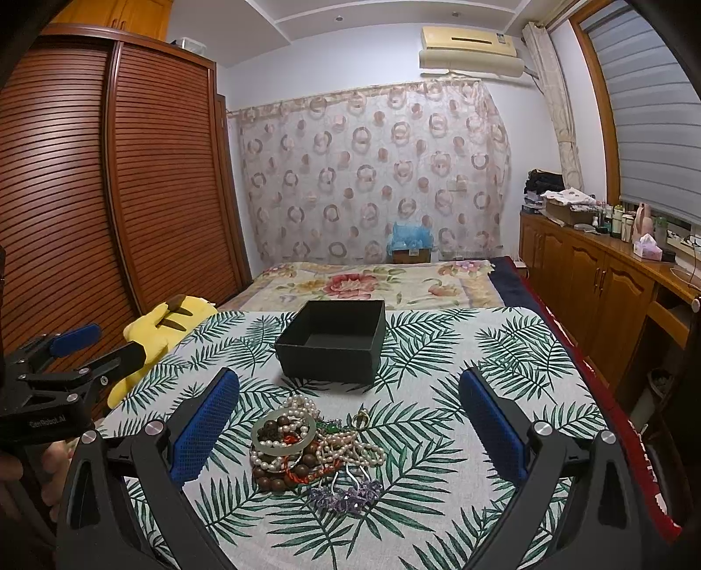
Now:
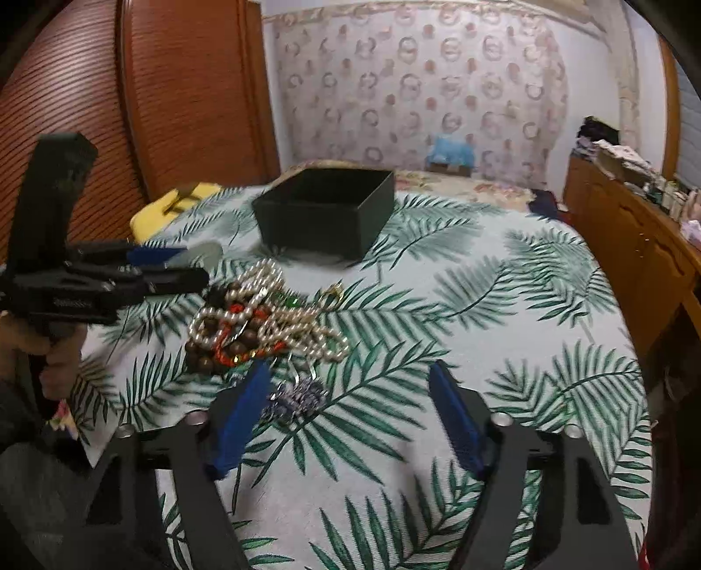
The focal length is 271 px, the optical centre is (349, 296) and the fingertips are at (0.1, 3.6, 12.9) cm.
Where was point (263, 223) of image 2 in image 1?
[284, 361]
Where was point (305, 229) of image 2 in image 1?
[326, 367]
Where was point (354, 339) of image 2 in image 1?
[386, 447]
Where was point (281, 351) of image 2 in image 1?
[340, 466]
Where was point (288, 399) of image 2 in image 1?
[356, 496]
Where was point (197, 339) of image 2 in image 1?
[264, 466]
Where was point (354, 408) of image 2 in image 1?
[401, 492]
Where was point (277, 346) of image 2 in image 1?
[337, 463]
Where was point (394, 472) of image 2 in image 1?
[438, 522]
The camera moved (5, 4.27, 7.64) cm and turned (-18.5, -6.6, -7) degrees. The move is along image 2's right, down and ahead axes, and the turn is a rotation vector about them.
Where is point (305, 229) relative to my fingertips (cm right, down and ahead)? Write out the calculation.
Same point in image 1: (326, 367)
Lens distortion: small
With the camera's turn undone = (326, 367) rotated by (18.5, 6.6, 7) degrees = (355, 277)
Parallax in x = 355 - 305 = 50 px
Pixels from centre = 355 - 349 = 6 px
Depth = (focal length · move right - pixels from centre · move ahead) / parallax = (271 · 5 - 6 · 7.64) / 50 = (1355 - 45.84) / 50 = 1309.16 / 50 = 26.2 cm
Right of the camera ≈ -4.4 cm
Down from the camera ≈ -6.6 cm
From the fingertips = (right, down, depth) - fingertips = (-4.4, -6.6, 26.2) - (0.1, 3.6, 12.9) = (-4.5, -10.2, 13.3) cm
Would closing now pinch that exact spot? no
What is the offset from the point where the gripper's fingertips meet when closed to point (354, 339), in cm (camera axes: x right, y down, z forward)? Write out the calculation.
Same point in image 1: (386, 447)
Lens distortion: too large to triangulate
Estimated depth ≈ 19.3 cm
Right of the camera = (x - centre x) · depth / focal length = (354 - 349) · 19.3 / 271 = 0.4 cm
Down from the camera = (y - centre y) · depth / focal length = (339 - 296) · 19.3 / 271 = 3.1 cm
From the fingertips = (right, down, depth) - fingertips = (0.4, 3.1, 19.3) - (0.1, 3.6, 12.9) = (0.3, -0.5, 6.4) cm
Would closing now pinch that exact spot? no
